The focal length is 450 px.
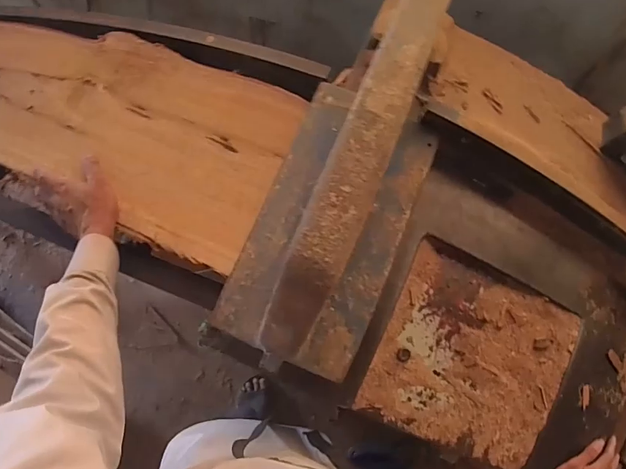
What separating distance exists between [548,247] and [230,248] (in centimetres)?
50.3

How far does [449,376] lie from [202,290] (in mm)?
377

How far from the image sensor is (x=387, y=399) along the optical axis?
0.598 m

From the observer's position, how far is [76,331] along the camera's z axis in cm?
40.1

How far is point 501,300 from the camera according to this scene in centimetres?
64.0

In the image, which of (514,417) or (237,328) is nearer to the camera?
(237,328)

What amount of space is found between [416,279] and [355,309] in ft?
0.415

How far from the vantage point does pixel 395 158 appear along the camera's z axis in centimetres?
59.9

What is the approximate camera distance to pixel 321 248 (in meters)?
0.396

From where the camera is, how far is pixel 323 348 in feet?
1.771

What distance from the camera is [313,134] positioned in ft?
2.003

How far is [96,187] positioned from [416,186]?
430 millimetres

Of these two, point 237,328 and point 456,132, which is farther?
point 456,132

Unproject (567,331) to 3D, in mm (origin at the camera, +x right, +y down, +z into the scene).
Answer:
(414, 136, 627)

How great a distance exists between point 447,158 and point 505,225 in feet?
0.464

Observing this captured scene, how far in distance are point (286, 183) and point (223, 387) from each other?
3.546ft

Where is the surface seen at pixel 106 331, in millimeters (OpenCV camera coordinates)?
(-224, 101, 441)

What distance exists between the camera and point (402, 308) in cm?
62.0

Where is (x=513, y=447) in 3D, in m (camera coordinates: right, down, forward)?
(0.324, 0.314, 0.592)

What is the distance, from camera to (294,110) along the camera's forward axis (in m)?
0.617
